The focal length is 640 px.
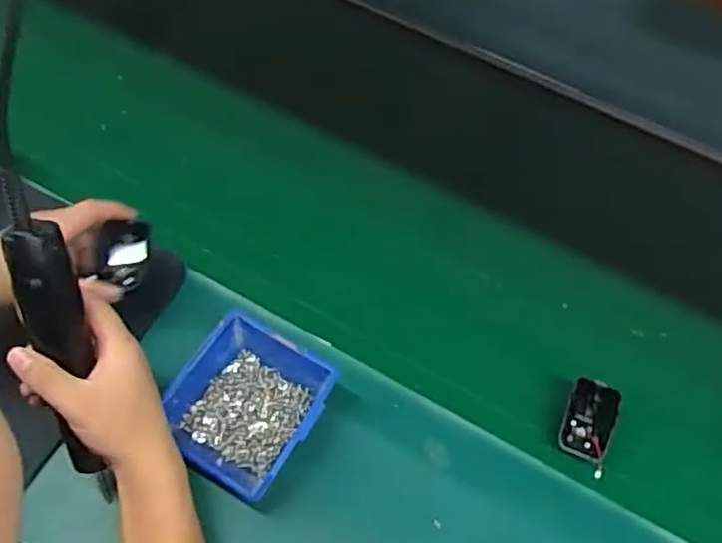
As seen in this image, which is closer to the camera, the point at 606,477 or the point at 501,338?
the point at 606,477

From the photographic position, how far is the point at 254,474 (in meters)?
0.536

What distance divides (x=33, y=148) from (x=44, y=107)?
6.1cm

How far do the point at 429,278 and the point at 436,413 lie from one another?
155mm

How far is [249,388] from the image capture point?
579 millimetres

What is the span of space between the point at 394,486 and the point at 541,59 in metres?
0.652

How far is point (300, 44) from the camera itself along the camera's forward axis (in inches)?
37.28

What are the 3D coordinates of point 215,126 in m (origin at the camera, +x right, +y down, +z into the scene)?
(-0.177, -0.177, 0.782)

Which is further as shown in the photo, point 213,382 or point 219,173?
point 219,173

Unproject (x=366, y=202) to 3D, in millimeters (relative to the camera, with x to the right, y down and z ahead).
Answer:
(6, -80, 738)

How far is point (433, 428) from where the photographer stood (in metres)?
0.590

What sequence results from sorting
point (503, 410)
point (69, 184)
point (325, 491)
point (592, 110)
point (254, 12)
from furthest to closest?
point (254, 12) > point (592, 110) > point (69, 184) > point (503, 410) > point (325, 491)

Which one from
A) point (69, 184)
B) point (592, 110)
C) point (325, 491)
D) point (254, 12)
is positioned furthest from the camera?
point (254, 12)

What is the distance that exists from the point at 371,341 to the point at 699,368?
0.340 metres

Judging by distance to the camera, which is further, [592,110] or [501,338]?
[592,110]

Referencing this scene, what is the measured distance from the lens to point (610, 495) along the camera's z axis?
0.570 m

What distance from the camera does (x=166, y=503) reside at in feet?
1.470

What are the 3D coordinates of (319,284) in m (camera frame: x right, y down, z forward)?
(-0.043, 0.014, 0.672)

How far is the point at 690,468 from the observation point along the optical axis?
598 mm

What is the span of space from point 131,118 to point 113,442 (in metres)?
0.451

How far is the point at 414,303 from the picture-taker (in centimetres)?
67.1

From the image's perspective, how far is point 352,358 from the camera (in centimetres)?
61.9

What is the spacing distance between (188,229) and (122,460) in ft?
1.002
